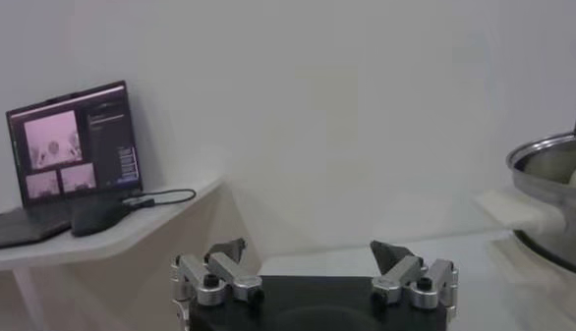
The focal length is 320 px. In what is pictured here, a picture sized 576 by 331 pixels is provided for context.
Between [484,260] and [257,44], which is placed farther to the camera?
[257,44]

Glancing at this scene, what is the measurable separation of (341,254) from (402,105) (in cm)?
33.2

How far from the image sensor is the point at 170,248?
0.81 m

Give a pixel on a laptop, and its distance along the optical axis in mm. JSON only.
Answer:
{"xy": [75, 155], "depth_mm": 779}

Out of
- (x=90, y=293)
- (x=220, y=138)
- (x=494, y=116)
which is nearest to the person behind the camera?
(x=494, y=116)

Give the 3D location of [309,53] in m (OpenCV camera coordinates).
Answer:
(0.043, -0.226, 0.652)

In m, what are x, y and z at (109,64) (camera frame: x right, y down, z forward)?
(-0.409, -0.232, 0.748)

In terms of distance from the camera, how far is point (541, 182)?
0.28m

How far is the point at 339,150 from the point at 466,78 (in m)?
0.28

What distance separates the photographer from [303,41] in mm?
650

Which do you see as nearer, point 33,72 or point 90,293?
point 33,72

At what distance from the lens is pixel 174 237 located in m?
0.80

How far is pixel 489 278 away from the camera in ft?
1.62

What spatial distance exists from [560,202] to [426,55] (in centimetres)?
42.4

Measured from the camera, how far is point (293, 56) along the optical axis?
0.66m

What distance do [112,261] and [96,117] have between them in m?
0.38

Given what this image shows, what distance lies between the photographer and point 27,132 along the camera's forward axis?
2.652ft

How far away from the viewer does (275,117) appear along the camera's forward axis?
0.69 meters
